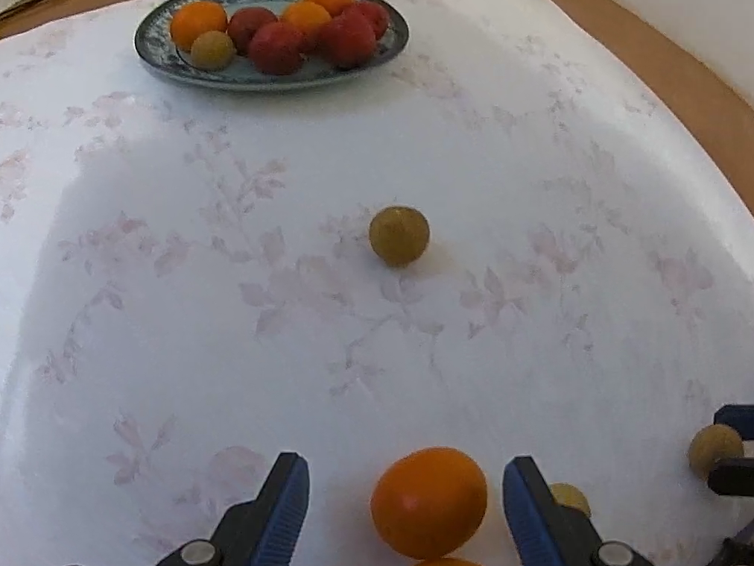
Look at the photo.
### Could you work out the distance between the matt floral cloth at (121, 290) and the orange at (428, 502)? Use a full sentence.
In the real scene, the matt floral cloth at (121, 290) and the orange at (428, 502) are separated by 0.135 m, point to point.

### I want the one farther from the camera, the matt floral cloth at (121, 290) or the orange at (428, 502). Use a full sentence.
Between the matt floral cloth at (121, 290) and the orange at (428, 502), the greater distance from the camera belongs to the matt floral cloth.

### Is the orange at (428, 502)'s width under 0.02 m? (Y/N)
N

